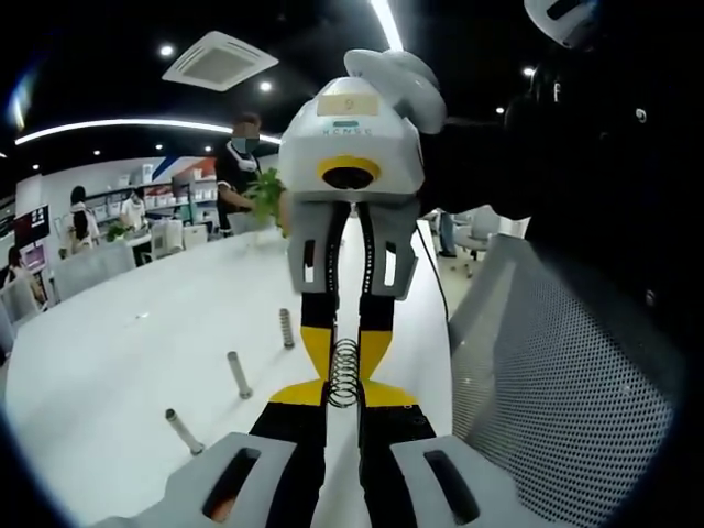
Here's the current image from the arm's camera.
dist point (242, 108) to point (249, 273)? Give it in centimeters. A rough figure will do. About 394 centimeters.
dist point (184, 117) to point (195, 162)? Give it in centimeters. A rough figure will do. About 107 centimeters.
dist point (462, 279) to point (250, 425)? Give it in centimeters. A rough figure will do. About 313 centimeters.
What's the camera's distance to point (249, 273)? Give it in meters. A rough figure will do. About 0.62 meters.
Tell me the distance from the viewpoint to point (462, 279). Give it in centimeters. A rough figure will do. About 285 centimeters.
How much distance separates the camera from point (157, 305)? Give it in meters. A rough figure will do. About 0.41 meters.
